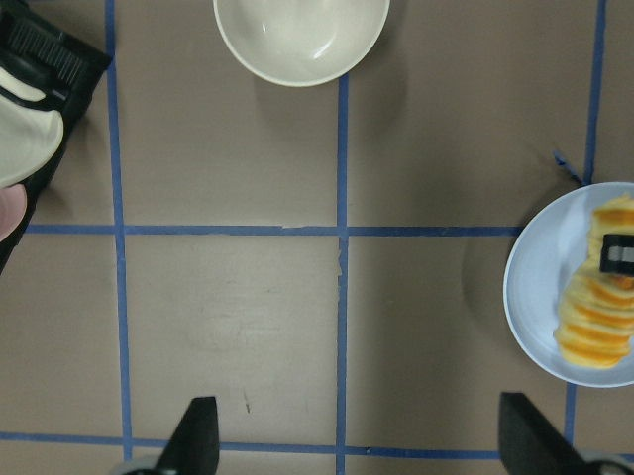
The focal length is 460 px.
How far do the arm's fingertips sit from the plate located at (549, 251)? 376 millimetres away.
